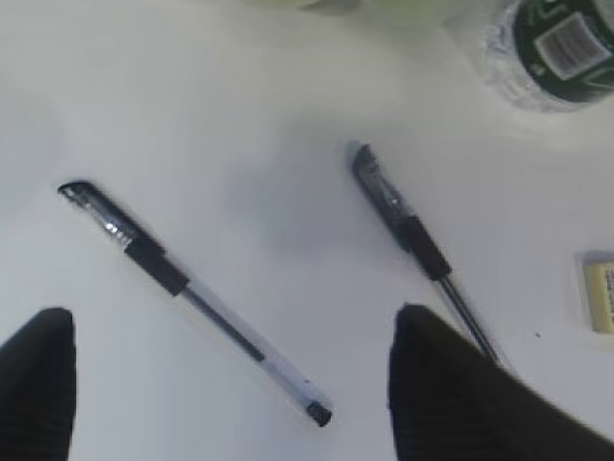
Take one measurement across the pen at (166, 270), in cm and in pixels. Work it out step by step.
Physical size ≈ 15.0 cm
Opposite edges: (70, 182), (330, 420)
Size in the image = √((330 − 70)² + (420 − 182)²) = 352 px
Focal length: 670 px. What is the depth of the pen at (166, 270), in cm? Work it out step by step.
Depth = focal length × physical size ÷ size in the image = 670 × 15.0 ÷ 352 = 28.6 cm
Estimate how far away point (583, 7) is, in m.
0.254
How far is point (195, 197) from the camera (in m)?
0.299
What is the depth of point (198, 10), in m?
0.315
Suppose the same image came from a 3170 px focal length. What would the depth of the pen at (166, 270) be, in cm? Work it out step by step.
Depth = focal length × physical size ÷ size in the image = 3170 × 15.0 ÷ 352 = 135.1 cm
